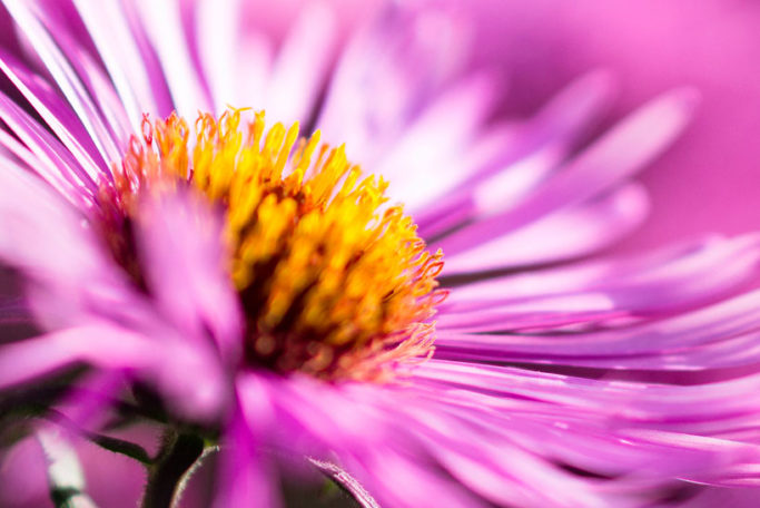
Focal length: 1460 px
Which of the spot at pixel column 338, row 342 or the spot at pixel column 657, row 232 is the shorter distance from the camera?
spot at pixel column 338, row 342
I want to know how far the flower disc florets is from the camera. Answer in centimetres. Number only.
4.7
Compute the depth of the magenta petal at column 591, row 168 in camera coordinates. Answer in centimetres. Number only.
6.1
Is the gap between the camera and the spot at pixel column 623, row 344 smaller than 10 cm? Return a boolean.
true
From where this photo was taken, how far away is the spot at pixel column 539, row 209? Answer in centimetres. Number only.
6.0
